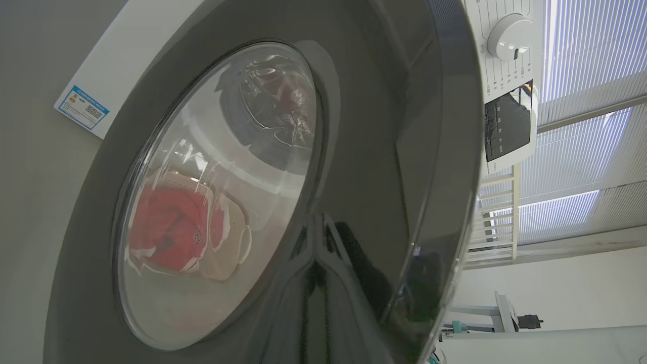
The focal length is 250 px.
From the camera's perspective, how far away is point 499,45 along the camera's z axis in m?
0.286

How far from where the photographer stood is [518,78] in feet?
1.079

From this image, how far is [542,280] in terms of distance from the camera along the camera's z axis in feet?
5.805

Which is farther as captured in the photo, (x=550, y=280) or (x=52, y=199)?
(x=550, y=280)

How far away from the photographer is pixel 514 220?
1.605m

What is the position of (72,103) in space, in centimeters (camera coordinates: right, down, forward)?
(-46.5, -13.5, 43.1)

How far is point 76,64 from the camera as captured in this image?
0.396 meters

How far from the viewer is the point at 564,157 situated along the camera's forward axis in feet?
4.324

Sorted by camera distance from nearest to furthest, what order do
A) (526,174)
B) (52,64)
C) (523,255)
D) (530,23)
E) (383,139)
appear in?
(383,139), (530,23), (52,64), (526,174), (523,255)

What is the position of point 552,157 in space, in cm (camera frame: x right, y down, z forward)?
(127.9, -10.3, 132.3)

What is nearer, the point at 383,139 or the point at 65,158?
the point at 383,139

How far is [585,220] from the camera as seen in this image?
1667 mm

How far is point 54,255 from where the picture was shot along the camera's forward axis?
393mm

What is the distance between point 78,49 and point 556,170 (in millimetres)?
2044

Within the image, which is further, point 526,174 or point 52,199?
point 526,174

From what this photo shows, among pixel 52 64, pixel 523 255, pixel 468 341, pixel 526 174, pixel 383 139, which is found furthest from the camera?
pixel 523 255

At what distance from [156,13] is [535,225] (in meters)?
2.416

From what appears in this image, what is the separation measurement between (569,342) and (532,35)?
4.328 ft

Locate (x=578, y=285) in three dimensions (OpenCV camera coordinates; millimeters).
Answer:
(1787, 770, 1620)

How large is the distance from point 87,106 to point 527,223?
7.953ft

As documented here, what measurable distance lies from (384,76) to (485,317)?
1.582 metres

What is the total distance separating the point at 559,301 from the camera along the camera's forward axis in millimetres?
1624

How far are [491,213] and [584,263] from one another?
0.845 metres
